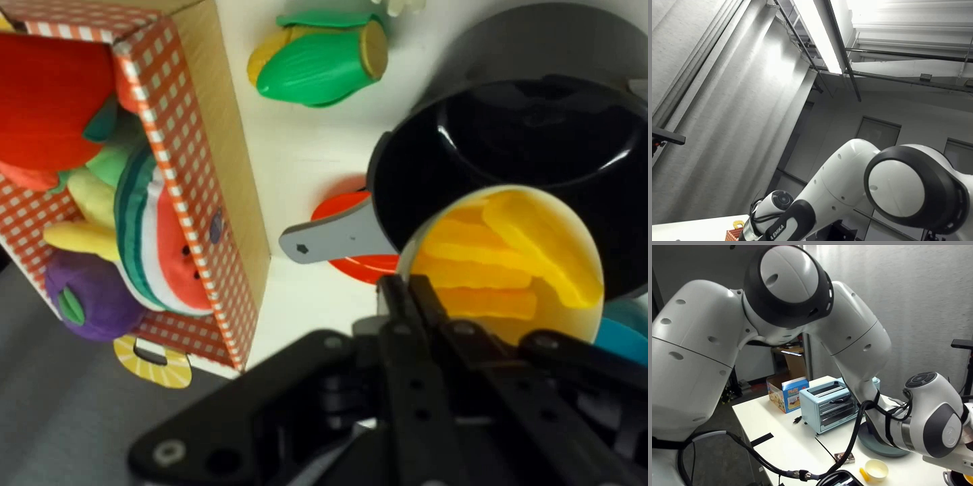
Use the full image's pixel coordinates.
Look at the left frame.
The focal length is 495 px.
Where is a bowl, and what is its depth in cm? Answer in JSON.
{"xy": [568, 317], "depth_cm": 17.9}
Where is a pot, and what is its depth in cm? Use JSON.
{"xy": [543, 135], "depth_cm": 24.6}
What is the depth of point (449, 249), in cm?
18.3
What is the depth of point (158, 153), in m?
0.23
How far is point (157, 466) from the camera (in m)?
0.08
